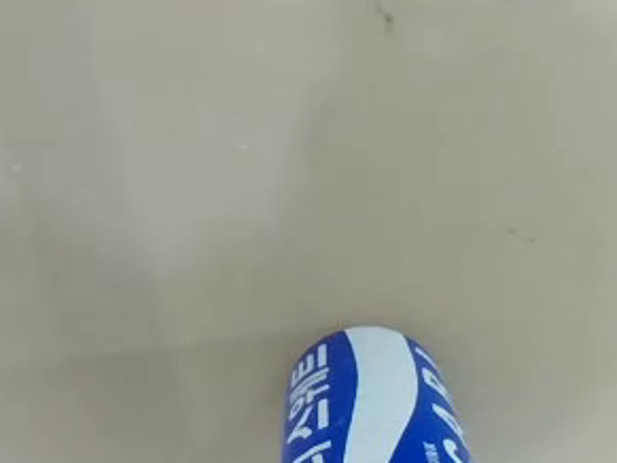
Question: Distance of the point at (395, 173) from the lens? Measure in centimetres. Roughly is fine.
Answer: 23 cm

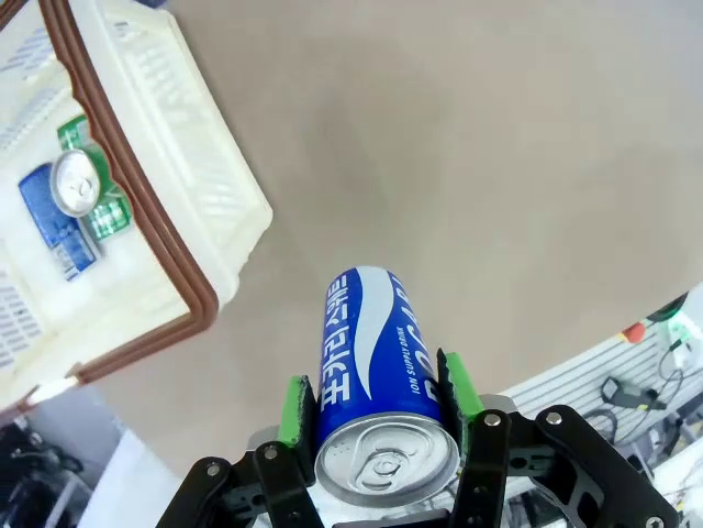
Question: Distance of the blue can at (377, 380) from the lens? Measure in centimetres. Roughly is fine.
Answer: 12 cm

